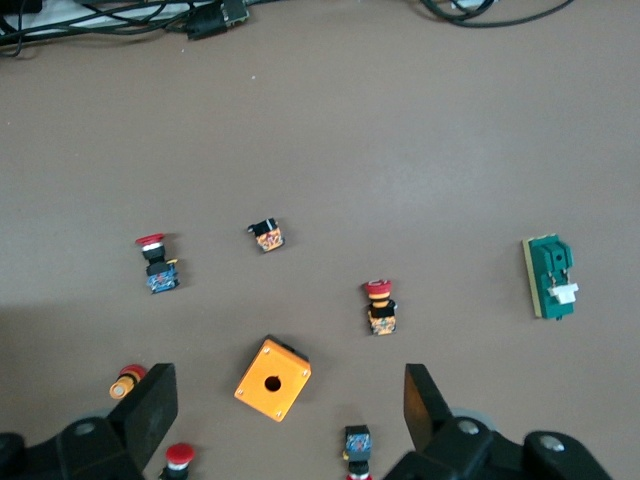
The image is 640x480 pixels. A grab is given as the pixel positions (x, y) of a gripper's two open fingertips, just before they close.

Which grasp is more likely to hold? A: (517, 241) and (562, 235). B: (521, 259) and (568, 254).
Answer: B

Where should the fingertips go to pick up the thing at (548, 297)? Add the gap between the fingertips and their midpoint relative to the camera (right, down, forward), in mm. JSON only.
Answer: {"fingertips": [[525, 284], [571, 274]], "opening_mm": 73, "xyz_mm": [335, 52, 572]}

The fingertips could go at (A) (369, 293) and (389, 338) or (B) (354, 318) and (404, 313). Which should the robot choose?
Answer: B

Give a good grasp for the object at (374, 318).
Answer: [[360, 308], [400, 302]]

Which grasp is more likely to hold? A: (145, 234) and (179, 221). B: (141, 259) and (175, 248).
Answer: B

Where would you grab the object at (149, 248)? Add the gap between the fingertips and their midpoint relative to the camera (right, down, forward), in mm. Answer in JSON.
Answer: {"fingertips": [[143, 266], [184, 257]], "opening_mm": 59, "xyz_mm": [-223, 25, 543]}

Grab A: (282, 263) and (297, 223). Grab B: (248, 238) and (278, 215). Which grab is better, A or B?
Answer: B

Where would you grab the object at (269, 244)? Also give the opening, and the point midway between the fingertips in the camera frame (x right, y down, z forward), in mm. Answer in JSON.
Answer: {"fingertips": [[266, 257], [267, 211]], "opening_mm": 65, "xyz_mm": [-79, -14, 552]}

